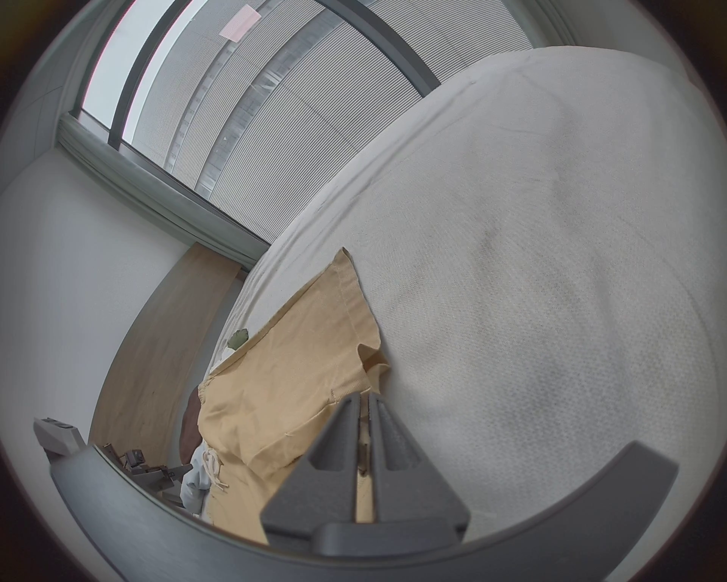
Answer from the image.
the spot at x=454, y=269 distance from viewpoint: 12.9 centimetres.
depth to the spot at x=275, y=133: 84.1 centimetres.
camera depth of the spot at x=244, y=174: 97.8 centimetres.
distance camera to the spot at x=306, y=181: 103.6 centimetres.
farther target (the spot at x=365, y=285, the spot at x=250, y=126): The spot at x=250, y=126.
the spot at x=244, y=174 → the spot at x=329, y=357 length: 132.5 centimetres.
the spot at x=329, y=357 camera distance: 15.9 centimetres.
